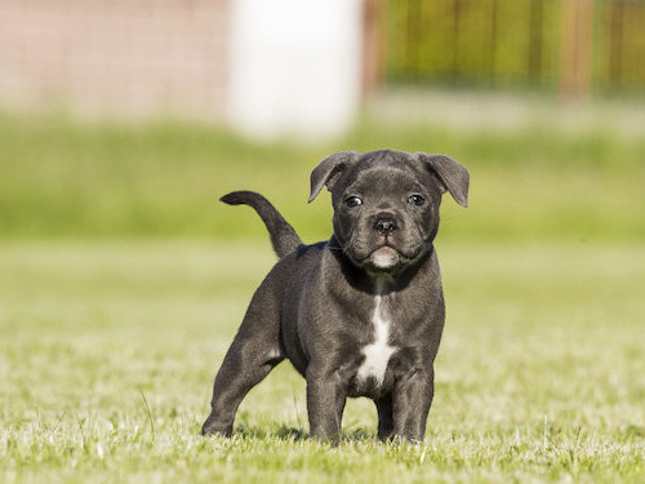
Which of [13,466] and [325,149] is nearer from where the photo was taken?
[13,466]

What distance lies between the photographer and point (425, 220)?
489cm

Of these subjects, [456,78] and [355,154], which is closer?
[355,154]

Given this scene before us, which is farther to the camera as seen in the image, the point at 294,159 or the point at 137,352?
the point at 294,159

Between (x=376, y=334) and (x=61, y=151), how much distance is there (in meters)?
17.9

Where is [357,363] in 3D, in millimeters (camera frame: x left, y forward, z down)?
(-133, 4862, 453)

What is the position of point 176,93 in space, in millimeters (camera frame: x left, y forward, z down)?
(2888, 25792, -2928)

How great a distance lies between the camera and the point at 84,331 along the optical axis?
10645mm

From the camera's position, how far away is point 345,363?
191 inches

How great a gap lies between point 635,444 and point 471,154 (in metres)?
18.8

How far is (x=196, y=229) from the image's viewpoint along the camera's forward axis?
2158 centimetres

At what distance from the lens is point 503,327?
11.4m

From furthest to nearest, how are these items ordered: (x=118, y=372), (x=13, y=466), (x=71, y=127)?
(x=71, y=127) → (x=118, y=372) → (x=13, y=466)

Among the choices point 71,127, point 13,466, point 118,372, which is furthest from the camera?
point 71,127

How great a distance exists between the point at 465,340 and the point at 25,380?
3.78 metres

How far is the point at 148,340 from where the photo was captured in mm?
9851

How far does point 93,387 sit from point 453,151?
55.8 ft

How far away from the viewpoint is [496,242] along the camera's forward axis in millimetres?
21980

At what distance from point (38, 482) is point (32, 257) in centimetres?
1460

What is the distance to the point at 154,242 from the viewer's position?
68.8ft

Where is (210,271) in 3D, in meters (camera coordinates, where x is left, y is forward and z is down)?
(1.47, 17.16, 0.39)

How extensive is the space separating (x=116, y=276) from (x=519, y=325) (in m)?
6.63

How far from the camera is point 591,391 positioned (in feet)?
25.0
